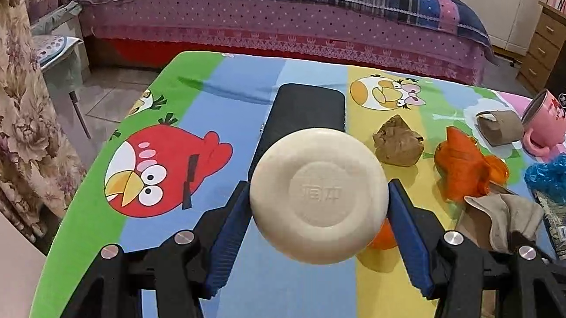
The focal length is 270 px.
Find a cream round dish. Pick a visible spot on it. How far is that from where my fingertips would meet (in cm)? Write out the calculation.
Where the fingertips would meet: at (317, 189), depth ≈ 13.1 cm
Cream round dish: at (318, 186), depth ≈ 10.5 cm
Ahead = object depth − fingertip depth = 10.5 − 13.1 = -2.6 cm
Right of the fingertips ≈ 0.1 cm
Down from the fingertips ≈ -0.8 cm
Total distance = √(ahead² + right² + down²) = √((-2.6)² + 0.1² + (-0.8)²) = 2.7 cm
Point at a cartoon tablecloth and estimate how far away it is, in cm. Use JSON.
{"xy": [165, 173], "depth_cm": 21.9}
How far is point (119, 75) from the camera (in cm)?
121.7
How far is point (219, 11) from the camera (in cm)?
98.0
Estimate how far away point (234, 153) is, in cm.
25.1
